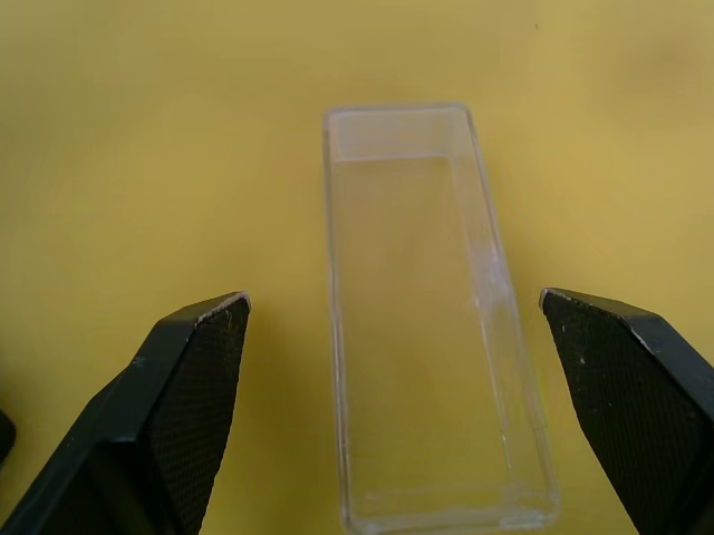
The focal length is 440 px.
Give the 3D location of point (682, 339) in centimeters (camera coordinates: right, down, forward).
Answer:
(5.1, 1.2, 6.8)

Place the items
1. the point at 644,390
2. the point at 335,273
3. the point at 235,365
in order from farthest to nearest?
the point at 335,273 → the point at 235,365 → the point at 644,390

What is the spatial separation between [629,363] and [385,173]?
3.01 inches

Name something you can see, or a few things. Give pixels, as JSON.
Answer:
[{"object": "clear cover", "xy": [418, 324]}]

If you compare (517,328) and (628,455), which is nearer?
(628,455)

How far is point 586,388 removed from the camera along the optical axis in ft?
0.274

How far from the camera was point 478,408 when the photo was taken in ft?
0.299

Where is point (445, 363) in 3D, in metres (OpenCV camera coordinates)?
(0.019, 0.022, 0.096)

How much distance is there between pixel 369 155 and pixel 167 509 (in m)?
0.096

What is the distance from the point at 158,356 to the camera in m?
0.066

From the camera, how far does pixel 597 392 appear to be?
0.260 ft

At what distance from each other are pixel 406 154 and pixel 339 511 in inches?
3.58

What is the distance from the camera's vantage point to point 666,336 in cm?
6.9

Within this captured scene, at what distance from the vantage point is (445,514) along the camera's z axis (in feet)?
0.254

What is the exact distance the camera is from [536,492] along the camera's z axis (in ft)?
0.274

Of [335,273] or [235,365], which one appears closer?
[235,365]

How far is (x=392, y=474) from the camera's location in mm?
78

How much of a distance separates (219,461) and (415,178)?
0.085m
